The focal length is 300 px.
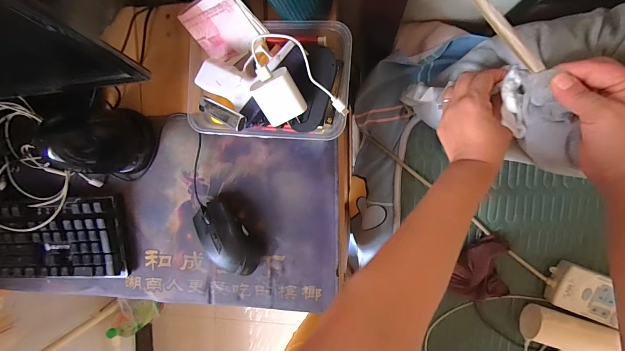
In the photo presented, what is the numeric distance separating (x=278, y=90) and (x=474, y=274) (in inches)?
18.61

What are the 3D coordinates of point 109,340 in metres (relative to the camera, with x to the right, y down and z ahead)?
(-0.649, 0.528, 0.975)

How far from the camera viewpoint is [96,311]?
2.973ft

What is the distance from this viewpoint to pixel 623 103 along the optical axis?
26.3 cm

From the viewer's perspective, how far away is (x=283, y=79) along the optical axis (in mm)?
329

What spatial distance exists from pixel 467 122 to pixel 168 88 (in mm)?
408

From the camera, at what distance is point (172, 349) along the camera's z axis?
3.908 feet

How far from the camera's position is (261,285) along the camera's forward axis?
1.487 feet

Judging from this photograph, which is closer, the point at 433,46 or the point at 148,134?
the point at 148,134

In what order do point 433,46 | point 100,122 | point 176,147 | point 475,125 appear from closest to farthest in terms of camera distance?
1. point 475,125
2. point 100,122
3. point 176,147
4. point 433,46

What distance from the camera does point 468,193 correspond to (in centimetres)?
32.6

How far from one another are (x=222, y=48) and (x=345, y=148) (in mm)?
346

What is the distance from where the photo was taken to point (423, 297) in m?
0.28

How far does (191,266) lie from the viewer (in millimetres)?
467

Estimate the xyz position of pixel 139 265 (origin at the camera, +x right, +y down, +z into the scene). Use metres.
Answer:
(-0.273, 0.142, 0.480)

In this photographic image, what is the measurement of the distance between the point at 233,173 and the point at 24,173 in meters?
0.36

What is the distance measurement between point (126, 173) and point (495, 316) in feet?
2.29

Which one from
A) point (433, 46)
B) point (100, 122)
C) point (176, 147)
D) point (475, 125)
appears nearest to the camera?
point (475, 125)

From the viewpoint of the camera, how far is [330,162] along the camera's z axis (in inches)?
16.54

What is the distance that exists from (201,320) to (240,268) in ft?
3.06

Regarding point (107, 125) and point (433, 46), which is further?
point (433, 46)

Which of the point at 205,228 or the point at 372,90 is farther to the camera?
the point at 372,90

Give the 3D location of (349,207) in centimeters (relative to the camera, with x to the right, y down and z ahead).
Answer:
(7.9, 6.7, 64.9)
